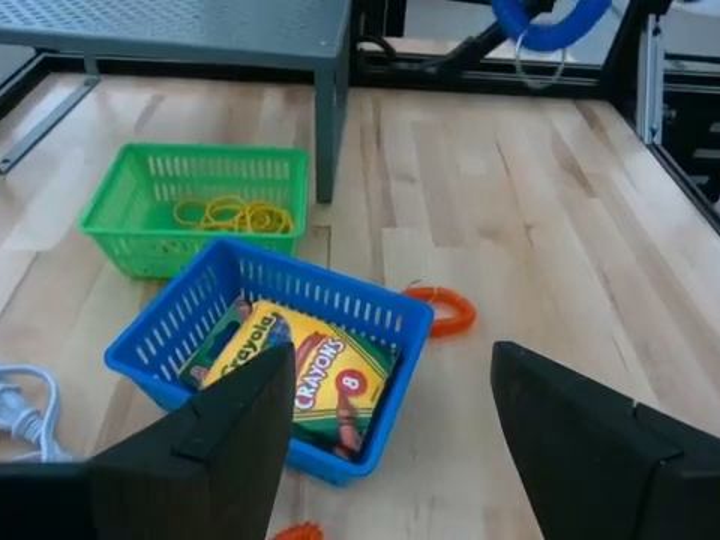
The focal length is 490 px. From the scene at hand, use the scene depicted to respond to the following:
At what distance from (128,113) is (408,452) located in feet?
1.58

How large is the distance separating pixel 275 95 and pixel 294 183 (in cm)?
24.0

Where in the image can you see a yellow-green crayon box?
[303, 368]

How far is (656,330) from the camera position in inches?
14.45

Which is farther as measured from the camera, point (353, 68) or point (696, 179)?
point (696, 179)

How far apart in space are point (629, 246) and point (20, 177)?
1.847ft

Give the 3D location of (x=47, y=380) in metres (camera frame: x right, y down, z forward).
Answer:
(-0.187, 0.066, 0.284)

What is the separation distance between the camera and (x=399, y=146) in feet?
1.74

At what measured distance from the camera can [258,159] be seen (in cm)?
40.6

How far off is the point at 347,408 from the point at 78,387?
6.76 inches

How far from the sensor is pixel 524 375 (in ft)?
0.30

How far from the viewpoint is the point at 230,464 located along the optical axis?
6.4cm

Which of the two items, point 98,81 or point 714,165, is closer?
point 98,81

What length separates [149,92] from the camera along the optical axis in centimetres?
58.1

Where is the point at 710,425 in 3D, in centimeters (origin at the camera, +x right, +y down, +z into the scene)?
(22.5, 10.0, 31.2)

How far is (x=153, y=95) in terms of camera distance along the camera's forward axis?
57.6cm

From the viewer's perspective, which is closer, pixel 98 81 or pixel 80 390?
pixel 80 390

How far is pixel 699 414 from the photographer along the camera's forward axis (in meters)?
0.32
